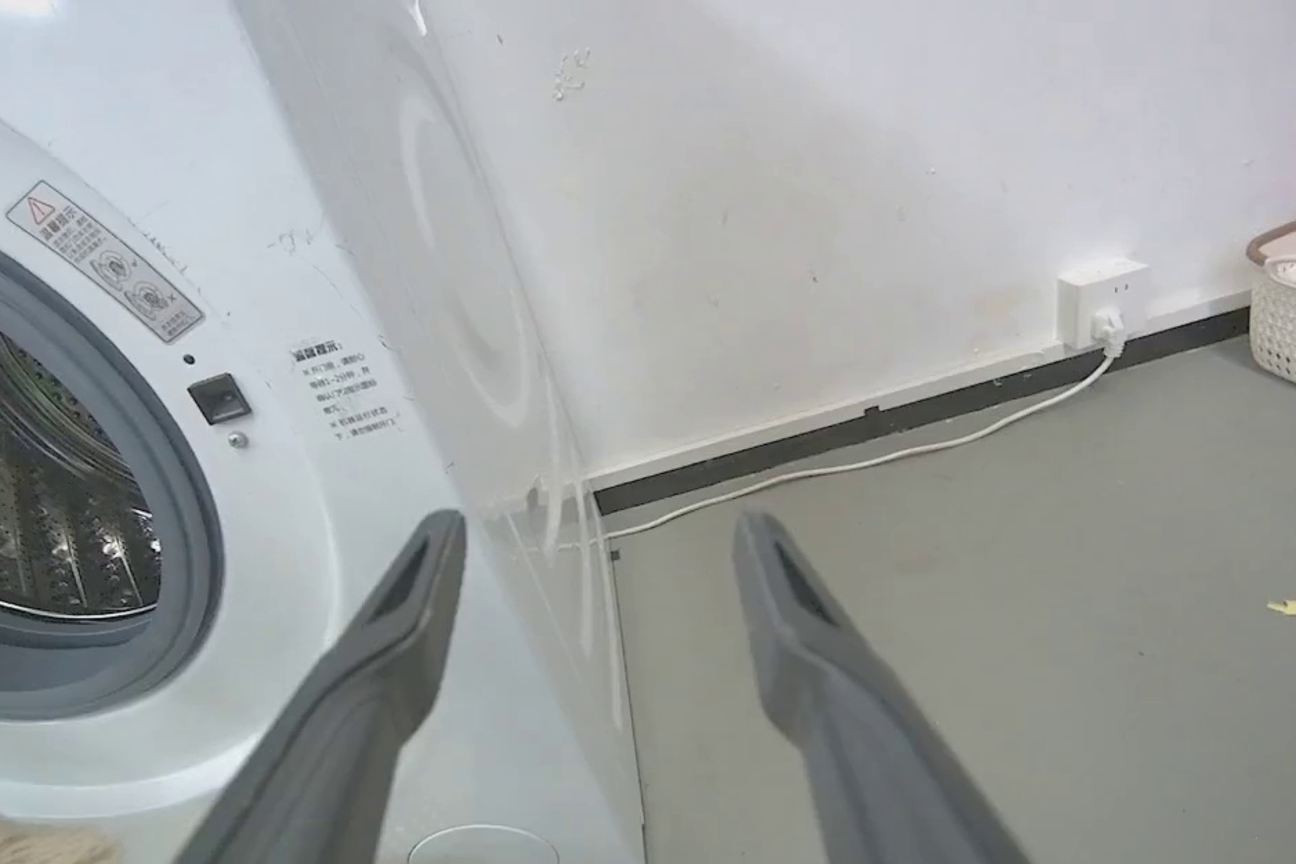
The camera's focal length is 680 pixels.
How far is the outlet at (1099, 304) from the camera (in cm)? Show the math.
Physical size ≈ 10.7 cm
Edge pixels: (1057, 304), (1146, 304)
Apparent size = 1146 - 1057 = 89 px
Distance from the camera = focal length · physical size / apparent size = 680 · 10.7 / 89 = 81.8 cm
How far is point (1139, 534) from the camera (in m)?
0.675
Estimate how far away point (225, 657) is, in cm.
41.8
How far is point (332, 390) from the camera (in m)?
0.304
